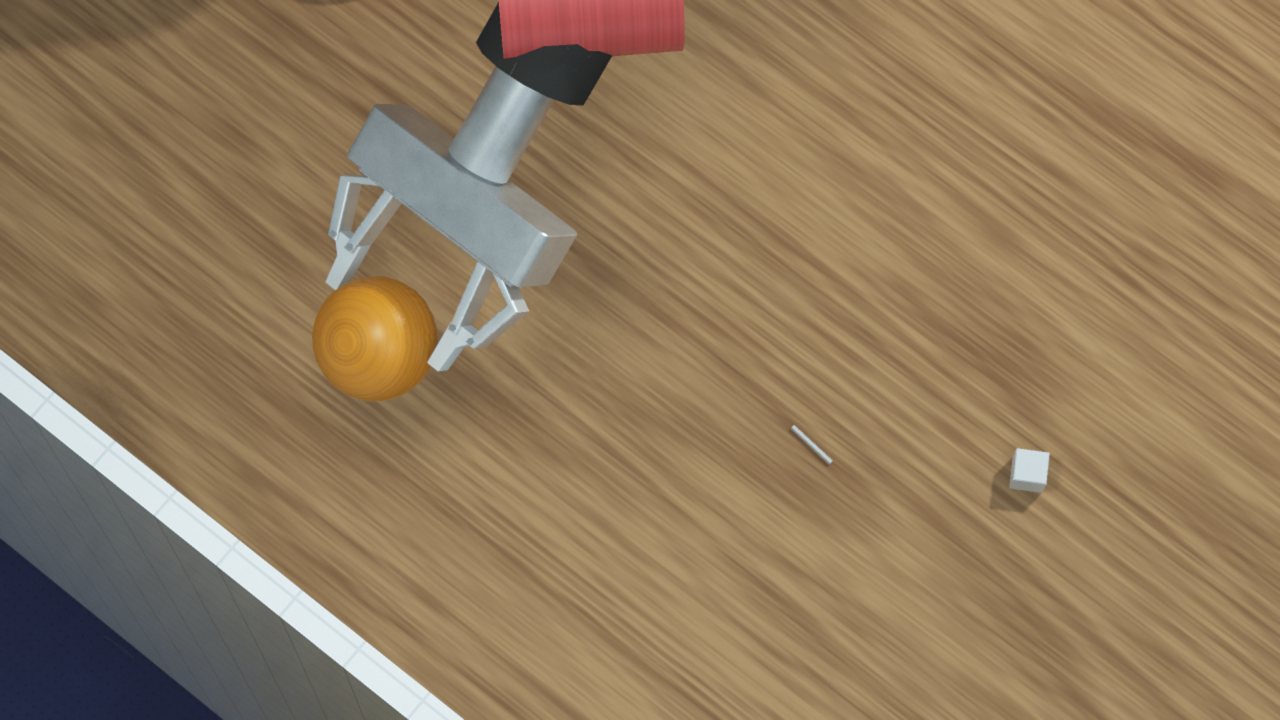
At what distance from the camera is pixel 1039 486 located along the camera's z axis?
211.5 centimetres

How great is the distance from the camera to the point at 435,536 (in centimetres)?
211.7

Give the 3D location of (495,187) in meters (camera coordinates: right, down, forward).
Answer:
(-0.089, -0.107, 1.885)

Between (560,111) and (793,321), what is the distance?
232 millimetres

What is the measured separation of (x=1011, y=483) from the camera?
2118 millimetres

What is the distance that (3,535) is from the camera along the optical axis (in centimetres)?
269.6

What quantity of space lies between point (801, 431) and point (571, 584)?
195 millimetres

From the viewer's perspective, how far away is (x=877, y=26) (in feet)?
7.345

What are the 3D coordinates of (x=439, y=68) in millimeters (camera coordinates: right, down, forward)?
(-146, -213, 2226)

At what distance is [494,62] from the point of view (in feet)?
6.049

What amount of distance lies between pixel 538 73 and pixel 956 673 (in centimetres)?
54.0

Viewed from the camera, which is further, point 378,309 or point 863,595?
point 863,595

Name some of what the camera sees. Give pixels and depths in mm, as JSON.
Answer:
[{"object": "block", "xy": [1029, 470], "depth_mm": 2111}]

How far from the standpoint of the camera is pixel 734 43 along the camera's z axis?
223.4cm

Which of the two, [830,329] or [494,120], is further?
[830,329]

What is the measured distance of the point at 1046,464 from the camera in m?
2.112

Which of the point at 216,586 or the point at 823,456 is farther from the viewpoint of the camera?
the point at 823,456

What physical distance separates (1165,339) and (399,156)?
59.9 cm
